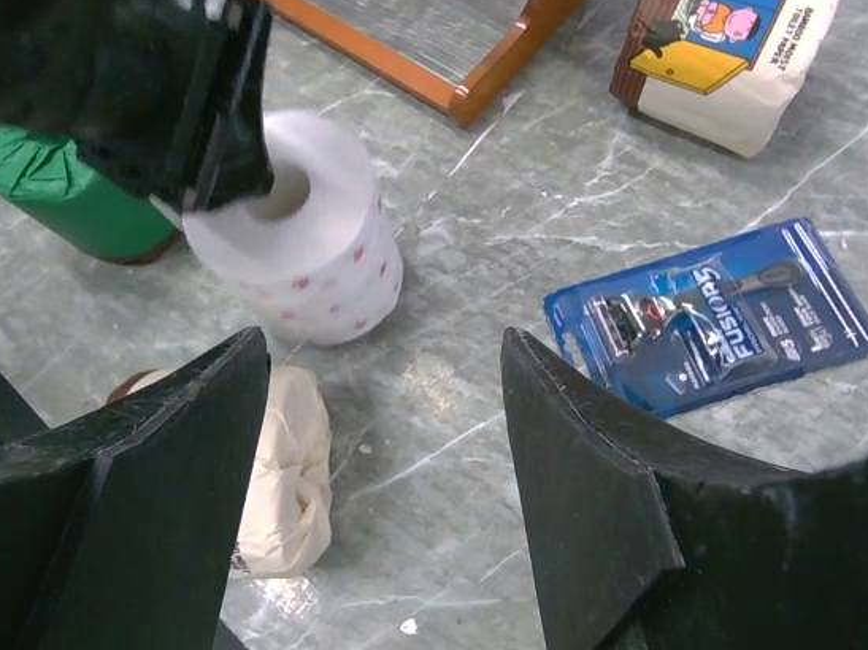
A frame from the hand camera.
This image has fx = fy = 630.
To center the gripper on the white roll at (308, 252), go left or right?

left

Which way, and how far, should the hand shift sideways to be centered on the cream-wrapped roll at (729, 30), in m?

right by 0.209 m

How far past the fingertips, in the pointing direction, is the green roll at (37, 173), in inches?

8.4 in

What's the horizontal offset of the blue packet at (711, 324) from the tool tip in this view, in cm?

right by 19.8 cm

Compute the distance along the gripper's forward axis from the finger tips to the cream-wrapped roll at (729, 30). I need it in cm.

28.5 cm

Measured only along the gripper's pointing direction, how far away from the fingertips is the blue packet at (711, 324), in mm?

143 mm

